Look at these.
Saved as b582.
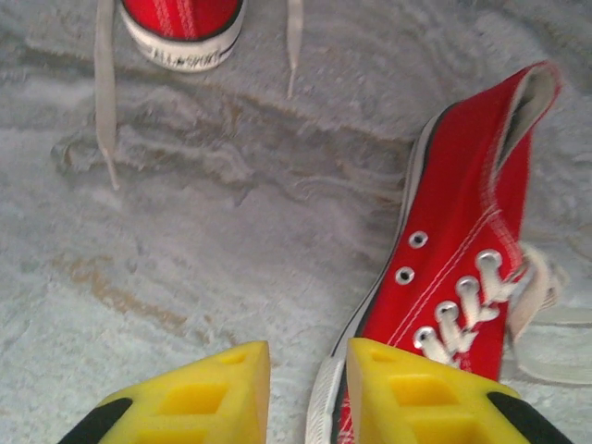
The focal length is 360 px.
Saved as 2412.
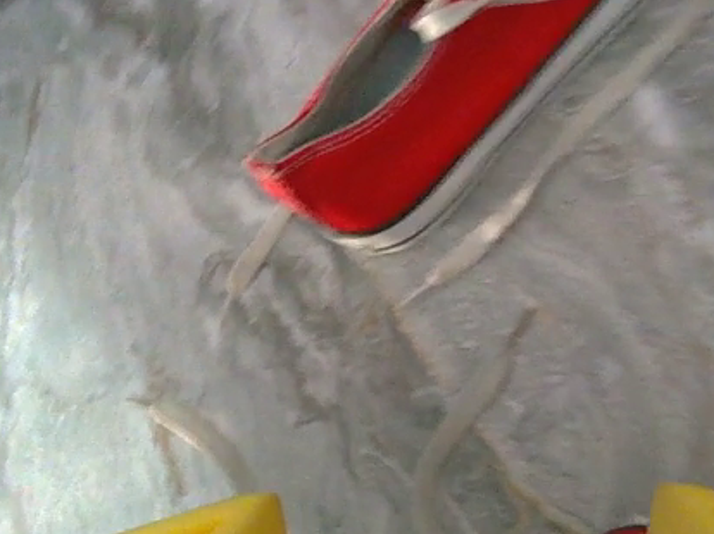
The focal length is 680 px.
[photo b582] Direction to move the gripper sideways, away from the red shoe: right.
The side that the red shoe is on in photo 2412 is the right.
